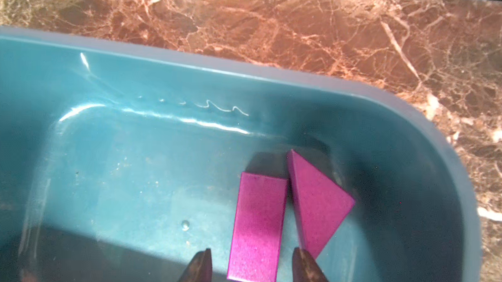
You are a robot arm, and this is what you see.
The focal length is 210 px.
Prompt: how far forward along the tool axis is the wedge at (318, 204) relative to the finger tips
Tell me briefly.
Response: About 22 mm.

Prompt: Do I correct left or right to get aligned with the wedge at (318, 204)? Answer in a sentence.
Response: Pretty sure it's right.

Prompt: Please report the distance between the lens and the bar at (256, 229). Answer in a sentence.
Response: The bar at (256, 229) sits about 116 mm away.

